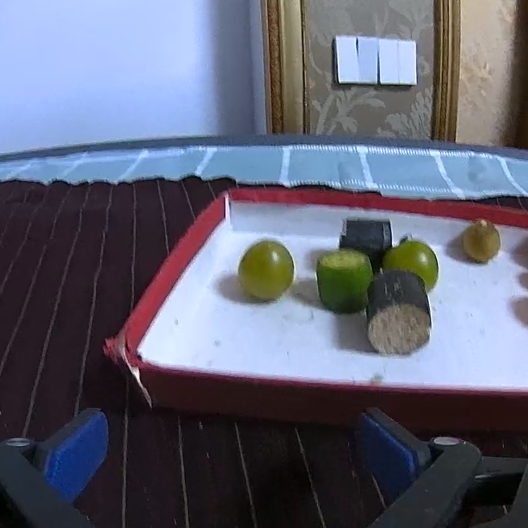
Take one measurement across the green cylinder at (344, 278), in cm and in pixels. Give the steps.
True size ≈ 3.7 cm
Endpoints: (344, 249), (344, 313)
Apparent size = 313 − 249 = 64 px
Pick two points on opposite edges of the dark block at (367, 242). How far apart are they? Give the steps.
True size ≈ 3.3 cm
Endpoints: (339, 241), (392, 243)
Apparent size = √((392 − 339)² + (243 − 241)²) = 53 px
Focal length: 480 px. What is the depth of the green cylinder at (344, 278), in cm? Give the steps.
Depth = focal length × true size / apparent size = 480 × 3.7 / 64 = 27.8 cm
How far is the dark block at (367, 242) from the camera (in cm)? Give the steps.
Depth = focal length × true size / apparent size = 480 × 3.3 / 53 = 29.9 cm
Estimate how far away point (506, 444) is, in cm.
17.5
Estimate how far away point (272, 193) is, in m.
0.34
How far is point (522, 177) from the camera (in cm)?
47.1
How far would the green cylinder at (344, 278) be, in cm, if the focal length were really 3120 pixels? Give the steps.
Depth = focal length × true size / apparent size = 3120 × 3.7 / 64 = 180.4 cm
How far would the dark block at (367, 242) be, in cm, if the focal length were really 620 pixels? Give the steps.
Depth = focal length × true size / apparent size = 620 × 3.3 / 53 = 38.6 cm
